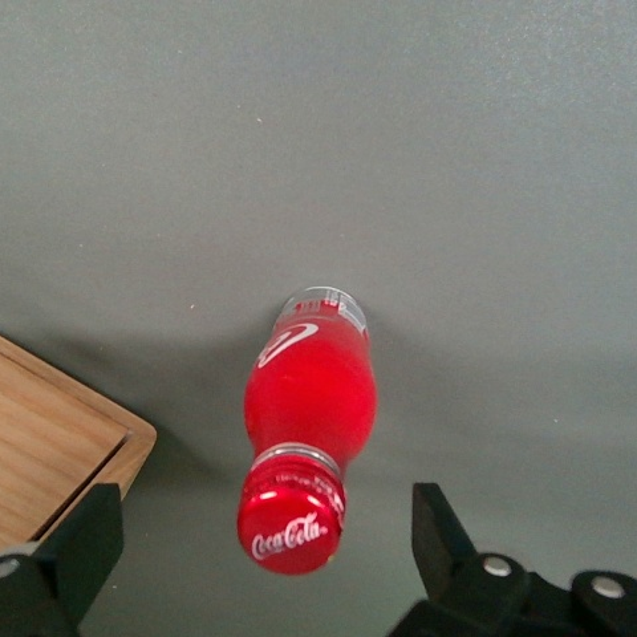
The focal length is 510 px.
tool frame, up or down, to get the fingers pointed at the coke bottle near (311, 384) up
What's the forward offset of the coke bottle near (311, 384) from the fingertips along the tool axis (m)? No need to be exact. 0.03 meters
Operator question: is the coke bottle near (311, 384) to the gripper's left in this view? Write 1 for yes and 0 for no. 0
